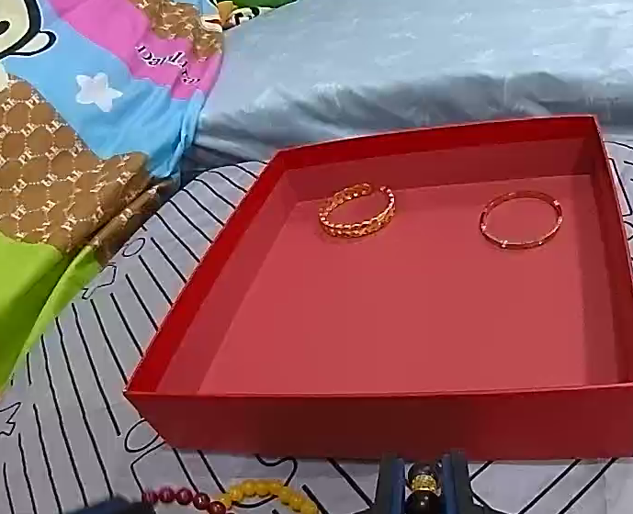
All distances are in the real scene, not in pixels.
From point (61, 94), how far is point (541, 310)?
56.1 centimetres

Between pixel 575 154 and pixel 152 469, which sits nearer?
pixel 152 469

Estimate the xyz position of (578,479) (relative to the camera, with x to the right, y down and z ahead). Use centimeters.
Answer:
(10.8, 9.2, 20.7)

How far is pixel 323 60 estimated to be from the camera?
65.8 centimetres

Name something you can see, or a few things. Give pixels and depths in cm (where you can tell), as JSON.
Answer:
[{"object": "blue quilt", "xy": [605, 37], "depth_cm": 51.0}, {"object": "thin gold bangle", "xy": [521, 217]}, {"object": "gold chain bangle", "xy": [356, 212]}]

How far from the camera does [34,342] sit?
47.4 cm

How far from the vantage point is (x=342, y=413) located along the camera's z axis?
0.760 feet

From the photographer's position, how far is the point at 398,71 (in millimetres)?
559

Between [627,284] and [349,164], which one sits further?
[349,164]

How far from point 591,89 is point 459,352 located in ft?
1.024

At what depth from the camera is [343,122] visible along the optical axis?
0.576 m

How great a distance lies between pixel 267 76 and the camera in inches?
26.42

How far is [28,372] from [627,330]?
42.6 centimetres

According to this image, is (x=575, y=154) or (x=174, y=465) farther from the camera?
(x=575, y=154)

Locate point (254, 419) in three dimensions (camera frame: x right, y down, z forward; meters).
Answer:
(-0.030, 0.073, 0.254)

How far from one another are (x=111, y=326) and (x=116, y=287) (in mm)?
53

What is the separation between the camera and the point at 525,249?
0.334 m

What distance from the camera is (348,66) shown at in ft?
2.008
